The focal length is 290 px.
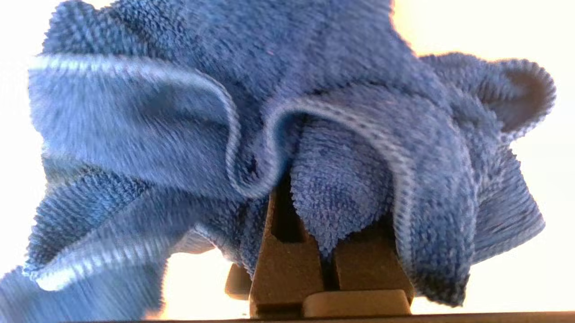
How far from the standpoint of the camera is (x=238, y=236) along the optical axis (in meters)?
0.112

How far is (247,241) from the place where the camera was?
0.109m
